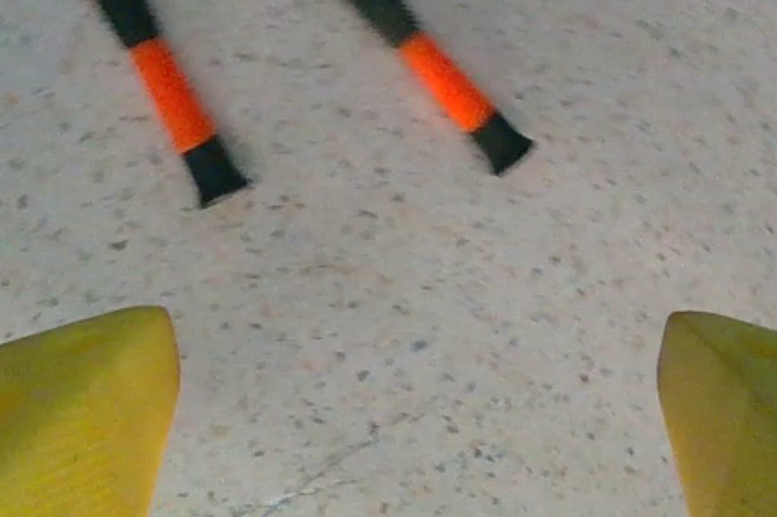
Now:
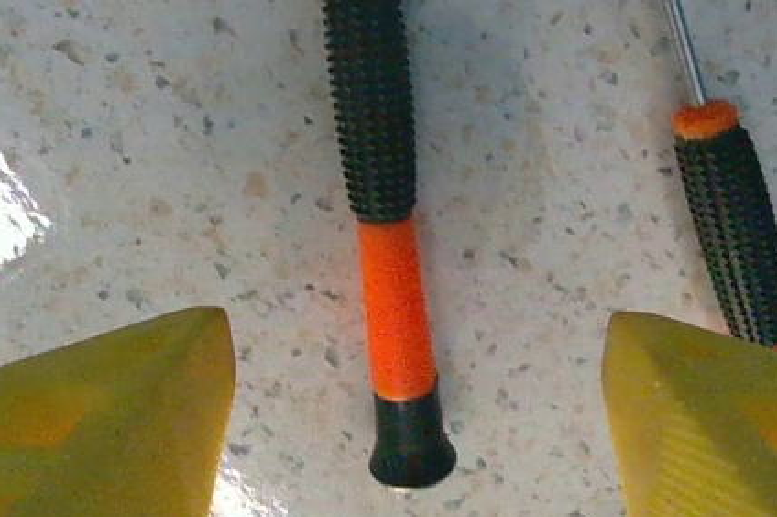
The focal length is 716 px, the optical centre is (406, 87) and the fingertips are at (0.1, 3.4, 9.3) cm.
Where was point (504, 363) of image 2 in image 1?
[269, 124]
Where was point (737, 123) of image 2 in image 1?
out of view
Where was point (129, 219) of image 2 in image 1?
out of view
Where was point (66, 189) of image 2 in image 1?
out of view
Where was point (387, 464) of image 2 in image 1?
[205, 196]
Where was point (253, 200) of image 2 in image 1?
[69, 75]
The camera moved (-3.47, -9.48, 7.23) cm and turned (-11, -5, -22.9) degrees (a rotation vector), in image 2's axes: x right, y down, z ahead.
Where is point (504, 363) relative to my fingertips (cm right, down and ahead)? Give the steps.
In image 1: (269, 124)
Lens distortion: small
With the camera's turn undone = (269, 124) rotated by (11, 5, 22.9) degrees = (354, -55)
Disparity in y = -55 - 363 = -418 px
Pixels from centre = -55 - 87 = -142 px
Depth = (focal length * move down - pixels from centre * move ahead) / disparity = (716 * (-9.48) - (-142) * 7.23) / (-418) = (-6787.68 - (-1026.66)) / (-418) = -5761.02 / (-418) = 13.8 cm
Right of the camera = (x - centre x) * depth / focal length = (504 - 406) * 13.8 / 716 = 1.9 cm
Down from the camera = (y - centre y) * depth / focal length = (363 - 87) * 13.8 / 716 = 5.3 cm
Offset = (right, down, depth) - fingertips = (1.9, 5.3, 13.8) - (0.1, 3.4, 9.3) = (1.8, 1.9, 4.5) cm
Would closing now pinch that exact spot? no
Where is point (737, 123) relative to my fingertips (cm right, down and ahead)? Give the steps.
In image 1: out of view, so can't triangulate
Depth ~ 12.3 cm
Right of the camera = (x - centre x) * depth / focal length = (737 - 406) * 12.3 / 716 = 5.7 cm
Down from the camera = (y - centre y) * depth / focal length = (123 - 87) * 12.3 / 716 = 0.6 cm
Offset = (right, down, depth) - fingertips = (5.7, 0.6, 12.3) - (0.1, 3.4, 9.3) = (5.6, -2.8, 3.0) cm
Would closing now pinch that exact spot? no
